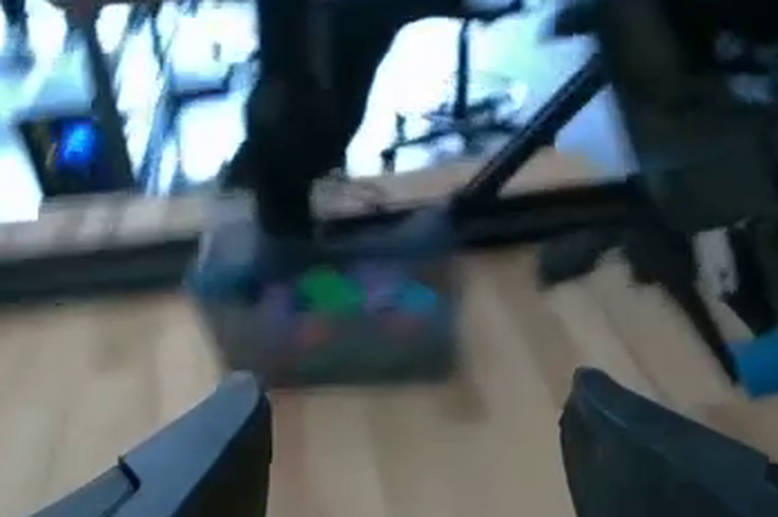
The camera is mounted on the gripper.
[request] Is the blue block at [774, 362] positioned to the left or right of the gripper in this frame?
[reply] right
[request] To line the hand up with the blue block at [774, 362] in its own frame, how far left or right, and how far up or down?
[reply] right by 19.0 centimetres, then down by 9.4 centimetres
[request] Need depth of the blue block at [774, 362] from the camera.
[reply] ~33.8 centimetres
